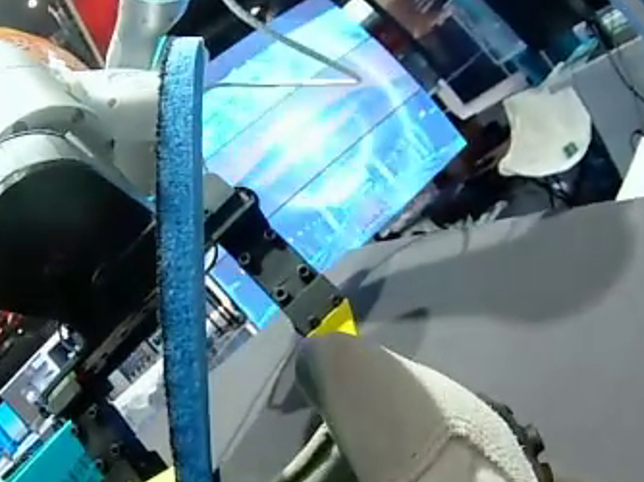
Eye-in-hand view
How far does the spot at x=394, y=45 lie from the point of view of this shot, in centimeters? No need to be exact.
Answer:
482 cm
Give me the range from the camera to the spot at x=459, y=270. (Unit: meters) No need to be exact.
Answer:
0.41 m
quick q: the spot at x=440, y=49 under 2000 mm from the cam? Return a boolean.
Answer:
false
